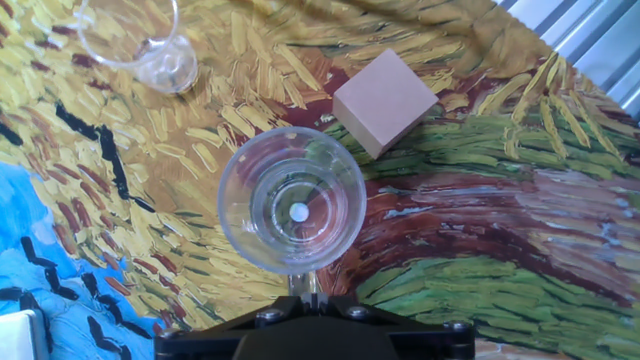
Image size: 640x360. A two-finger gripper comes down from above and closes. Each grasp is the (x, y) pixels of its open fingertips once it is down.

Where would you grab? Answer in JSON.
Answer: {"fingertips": [[324, 281], [354, 151]]}

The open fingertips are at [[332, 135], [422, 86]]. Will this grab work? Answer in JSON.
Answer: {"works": false, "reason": "blocked"}

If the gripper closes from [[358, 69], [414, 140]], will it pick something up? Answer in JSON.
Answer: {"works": true}

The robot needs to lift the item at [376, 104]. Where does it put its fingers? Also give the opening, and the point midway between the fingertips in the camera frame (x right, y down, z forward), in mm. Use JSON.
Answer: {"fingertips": [[347, 75], [414, 143]], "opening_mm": 82, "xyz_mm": [49, -57, 385]}

